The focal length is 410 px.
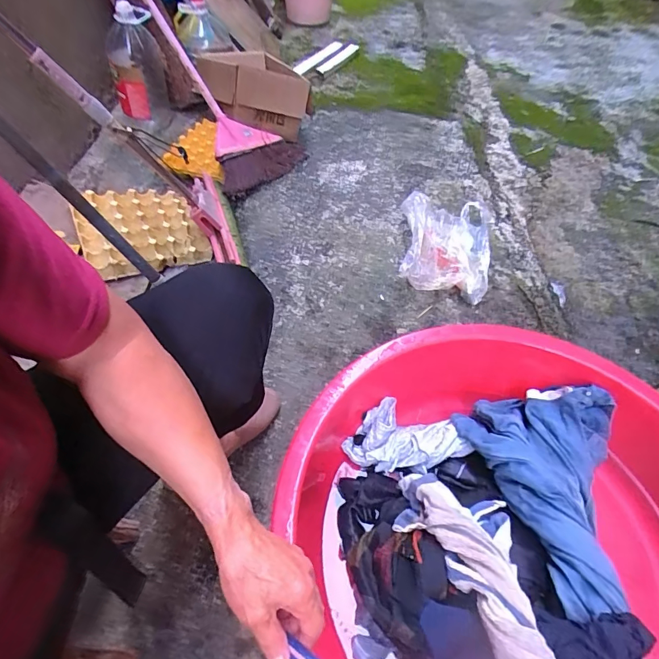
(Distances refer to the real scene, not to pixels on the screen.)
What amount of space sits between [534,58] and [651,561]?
1.839 meters

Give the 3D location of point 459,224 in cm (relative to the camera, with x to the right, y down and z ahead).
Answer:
(35.1, -28.2, 109.6)

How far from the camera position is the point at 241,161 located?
1149 millimetres

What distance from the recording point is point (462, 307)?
97.9 cm

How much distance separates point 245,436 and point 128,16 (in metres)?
1.232

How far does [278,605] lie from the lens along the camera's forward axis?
0.353 metres

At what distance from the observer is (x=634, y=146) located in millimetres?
1425

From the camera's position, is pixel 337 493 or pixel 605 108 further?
pixel 605 108

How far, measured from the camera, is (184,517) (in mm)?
687

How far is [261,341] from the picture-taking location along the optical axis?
0.469 metres

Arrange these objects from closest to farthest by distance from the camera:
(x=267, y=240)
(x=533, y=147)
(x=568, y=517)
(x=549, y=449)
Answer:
(x=568, y=517), (x=549, y=449), (x=267, y=240), (x=533, y=147)

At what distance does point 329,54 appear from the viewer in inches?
67.33

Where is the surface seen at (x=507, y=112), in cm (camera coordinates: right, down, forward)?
(66.4, -80.8, 151.8)

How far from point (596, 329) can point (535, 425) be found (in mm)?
477

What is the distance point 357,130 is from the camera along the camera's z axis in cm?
140.0

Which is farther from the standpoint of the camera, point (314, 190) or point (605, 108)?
point (605, 108)

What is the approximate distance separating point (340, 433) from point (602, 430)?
45.6cm

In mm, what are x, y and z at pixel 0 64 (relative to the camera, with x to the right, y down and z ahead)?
(-883, -713, 1105)

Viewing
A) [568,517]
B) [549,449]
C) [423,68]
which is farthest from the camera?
[423,68]

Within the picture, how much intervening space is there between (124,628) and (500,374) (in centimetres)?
72.5

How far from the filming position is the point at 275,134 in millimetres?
1264

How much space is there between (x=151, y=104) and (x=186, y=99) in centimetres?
11.9

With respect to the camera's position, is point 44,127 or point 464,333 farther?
point 44,127
